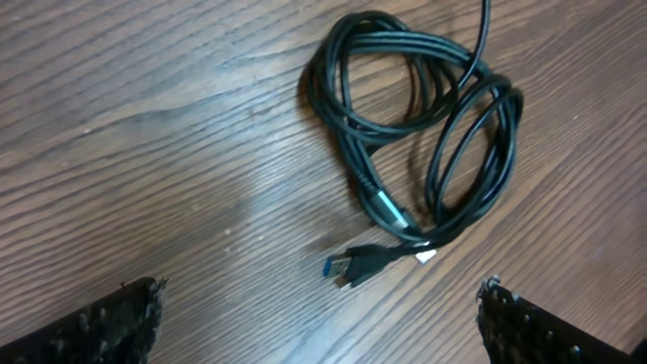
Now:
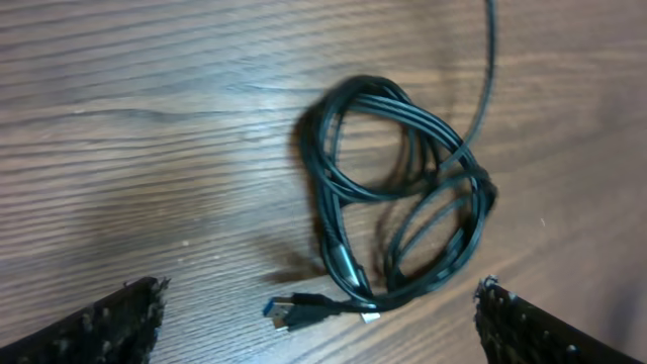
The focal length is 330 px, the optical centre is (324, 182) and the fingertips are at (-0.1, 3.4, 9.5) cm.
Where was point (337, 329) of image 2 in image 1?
[397, 276]
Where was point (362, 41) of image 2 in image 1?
out of view
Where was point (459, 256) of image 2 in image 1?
[500, 173]
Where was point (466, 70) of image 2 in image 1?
out of view
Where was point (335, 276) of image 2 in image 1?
[382, 224]
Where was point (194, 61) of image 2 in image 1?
[181, 48]
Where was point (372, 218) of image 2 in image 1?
[402, 159]
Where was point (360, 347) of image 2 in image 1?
[424, 288]
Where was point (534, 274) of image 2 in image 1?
[580, 172]
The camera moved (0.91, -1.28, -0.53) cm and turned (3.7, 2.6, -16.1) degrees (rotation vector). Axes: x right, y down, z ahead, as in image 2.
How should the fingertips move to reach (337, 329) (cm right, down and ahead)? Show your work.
Same point in image 1: (397, 276)
Lens distortion: small
Corrected for the turn = (397, 276) rotated by (-3.7, -2.6, 16.1) degrees = (351, 313)
Shift in y = 313 − 329 = -16 px
Pixels from centre = 313 − 182 = 131 px
Depth = (focal length × move down − pixels from centre × move ahead) ÷ shift = (330 × (-1.28) − 131 × (-0.53)) ÷ (-16) = (-422.4 − (-69.43)) ÷ (-16) = -352.97 ÷ (-16) = 22.1 cm
Right of the camera = (x − centre x) × depth ÷ focal length = (337 − 324) × 22.1 ÷ 330 = 0.9 cm
Down from the camera = (y − centre y) × depth ÷ focal length = (329 − 182) × 22.1 ÷ 330 = 9.8 cm
From the fingertips = (right, down, depth) − fingertips = (0.9, 9.8, 22.1) − (-0.1, 3.4, 9.5) = (1.0, 6.4, 12.6) cm
Would the fingertips close on that exact spot? no
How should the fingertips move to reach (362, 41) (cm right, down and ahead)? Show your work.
Same point in image 1: out of view, so can't triangulate
Estimated depth ≈ 21.7 cm
Right of the camera = (x − centre x) × depth ÷ focal length = (362 − 324) × 21.7 ÷ 330 = 2.5 cm
Down from the camera = (y − centre y) × depth ÷ focal length = (41 − 182) × 21.7 ÷ 330 = -9.3 cm
From the fingertips = (right, down, depth) − fingertips = (2.5, -9.3, 21.7) − (-0.1, 3.4, 9.5) = (2.6, -12.7, 12.2) cm
Would the fingertips close on that exact spot? no
